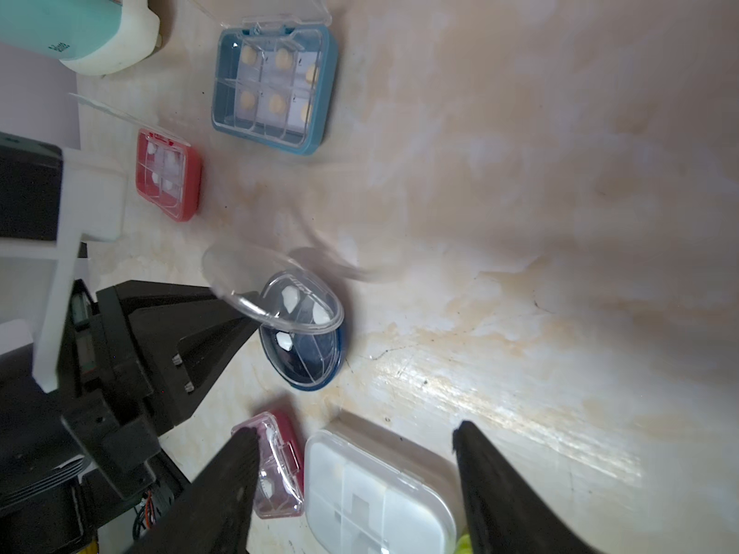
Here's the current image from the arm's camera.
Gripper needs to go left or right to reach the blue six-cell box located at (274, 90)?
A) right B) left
B
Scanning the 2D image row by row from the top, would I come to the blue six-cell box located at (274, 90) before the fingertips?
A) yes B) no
A
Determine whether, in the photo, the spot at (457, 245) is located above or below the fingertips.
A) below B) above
B
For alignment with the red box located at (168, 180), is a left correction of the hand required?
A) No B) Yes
B
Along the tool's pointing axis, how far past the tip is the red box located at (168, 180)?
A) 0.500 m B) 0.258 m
B
